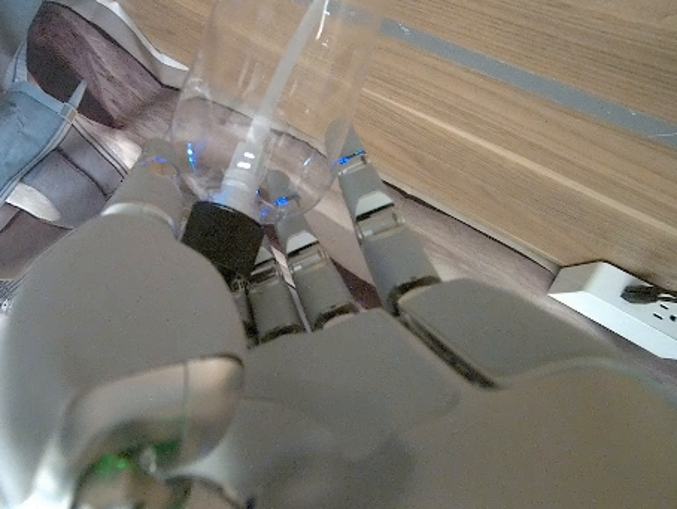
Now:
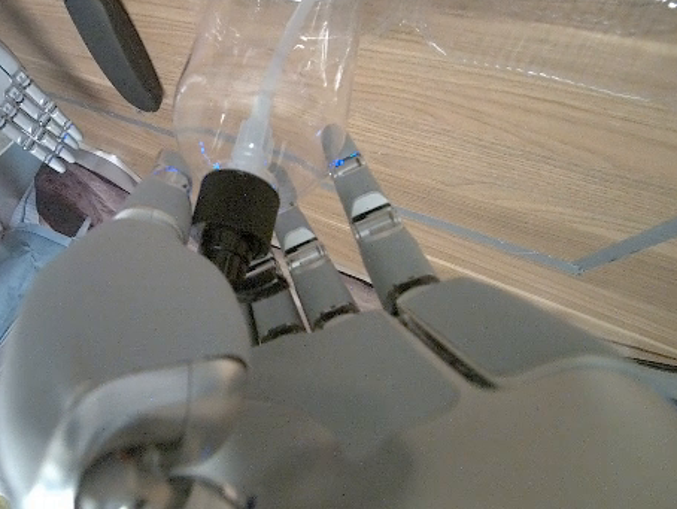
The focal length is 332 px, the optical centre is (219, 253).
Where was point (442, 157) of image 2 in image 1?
out of view
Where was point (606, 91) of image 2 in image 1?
out of view
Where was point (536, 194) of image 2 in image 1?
out of view
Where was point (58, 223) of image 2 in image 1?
[49, 82]
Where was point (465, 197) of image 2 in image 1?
[613, 15]
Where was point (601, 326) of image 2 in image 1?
out of view
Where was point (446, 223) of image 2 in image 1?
[554, 80]
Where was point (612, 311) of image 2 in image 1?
out of view
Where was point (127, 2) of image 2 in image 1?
out of view
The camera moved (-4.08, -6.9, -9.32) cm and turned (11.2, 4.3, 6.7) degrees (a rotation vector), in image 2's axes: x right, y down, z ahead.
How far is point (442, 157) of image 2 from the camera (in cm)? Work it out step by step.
In image 1: out of view, so can't triangulate
Estimated depth ≈ 32.2 cm
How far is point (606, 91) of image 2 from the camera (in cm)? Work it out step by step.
In image 1: out of view, so can't triangulate
Estimated depth ≈ 21.2 cm
